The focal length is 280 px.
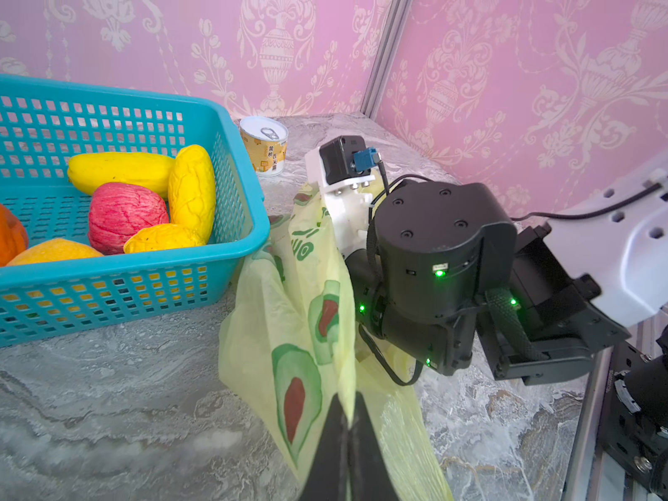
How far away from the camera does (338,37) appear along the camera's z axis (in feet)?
2.143

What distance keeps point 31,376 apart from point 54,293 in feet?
0.250

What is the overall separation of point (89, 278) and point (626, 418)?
534mm

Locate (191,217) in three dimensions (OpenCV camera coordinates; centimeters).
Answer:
(-14.9, -3.2, 30.4)

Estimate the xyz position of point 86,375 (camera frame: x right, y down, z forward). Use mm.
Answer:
(-192, 91, 232)

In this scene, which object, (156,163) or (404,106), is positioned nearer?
(156,163)

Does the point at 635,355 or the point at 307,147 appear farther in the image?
the point at 307,147

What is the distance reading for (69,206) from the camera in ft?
1.101

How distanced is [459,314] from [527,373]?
2.43 inches

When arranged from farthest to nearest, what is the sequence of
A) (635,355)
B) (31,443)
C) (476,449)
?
(635,355)
(476,449)
(31,443)

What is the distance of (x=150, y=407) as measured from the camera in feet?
0.746

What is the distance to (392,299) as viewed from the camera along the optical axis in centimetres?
16.7

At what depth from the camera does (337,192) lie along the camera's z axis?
21.8cm

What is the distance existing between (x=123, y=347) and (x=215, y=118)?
264mm

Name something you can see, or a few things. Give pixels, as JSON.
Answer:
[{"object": "plastic bag", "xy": [286, 304]}]

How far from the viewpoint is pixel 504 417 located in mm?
286

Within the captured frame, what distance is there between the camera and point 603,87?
48.0 cm

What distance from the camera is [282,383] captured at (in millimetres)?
136
